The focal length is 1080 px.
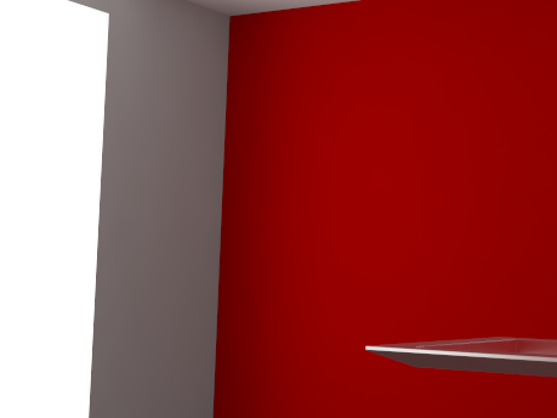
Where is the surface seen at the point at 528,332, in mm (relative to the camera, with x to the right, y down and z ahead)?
(1138, 563, 4824)

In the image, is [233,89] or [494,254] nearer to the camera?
[494,254]

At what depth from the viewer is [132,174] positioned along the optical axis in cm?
538

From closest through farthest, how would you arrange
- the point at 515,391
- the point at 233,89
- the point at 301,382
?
1. the point at 515,391
2. the point at 301,382
3. the point at 233,89

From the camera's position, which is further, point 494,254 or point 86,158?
point 86,158

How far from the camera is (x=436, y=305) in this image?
16.8ft

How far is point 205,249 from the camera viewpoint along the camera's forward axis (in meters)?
5.82

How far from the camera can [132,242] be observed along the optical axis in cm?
538

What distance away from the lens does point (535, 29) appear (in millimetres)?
4913

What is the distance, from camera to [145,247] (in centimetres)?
545

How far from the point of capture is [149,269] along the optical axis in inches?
215

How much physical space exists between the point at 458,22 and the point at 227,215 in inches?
65.1

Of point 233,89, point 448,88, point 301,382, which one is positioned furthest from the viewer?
point 233,89

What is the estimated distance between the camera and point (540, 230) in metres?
4.83

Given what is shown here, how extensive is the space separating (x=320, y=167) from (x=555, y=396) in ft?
5.55

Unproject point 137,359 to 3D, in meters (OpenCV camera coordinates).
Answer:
(-0.68, 0.73, 5.40)

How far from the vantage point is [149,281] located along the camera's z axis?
547 cm

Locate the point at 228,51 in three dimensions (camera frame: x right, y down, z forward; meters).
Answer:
(-0.27, -0.86, 5.99)

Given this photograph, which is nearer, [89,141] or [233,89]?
[89,141]

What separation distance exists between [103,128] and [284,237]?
3.60 ft

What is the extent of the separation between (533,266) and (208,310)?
185 cm

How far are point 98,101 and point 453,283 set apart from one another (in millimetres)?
1896

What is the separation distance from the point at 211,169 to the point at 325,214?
2.39ft
